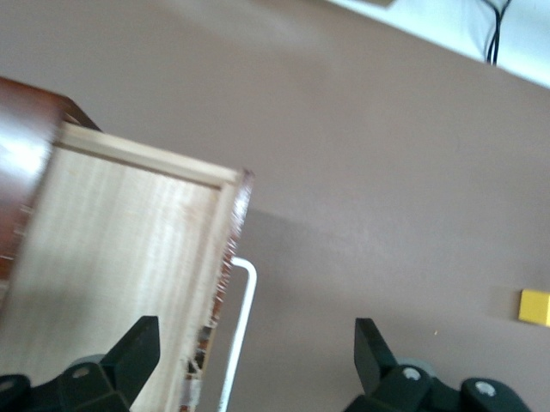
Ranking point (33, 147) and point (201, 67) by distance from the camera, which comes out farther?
Point (201, 67)

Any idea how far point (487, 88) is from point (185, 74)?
52.2 cm

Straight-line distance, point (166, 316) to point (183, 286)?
3.4 cm

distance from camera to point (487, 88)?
59.1 cm

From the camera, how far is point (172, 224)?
34.4 cm

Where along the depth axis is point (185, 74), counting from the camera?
47.9 cm

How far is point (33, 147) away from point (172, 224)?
13.9 cm

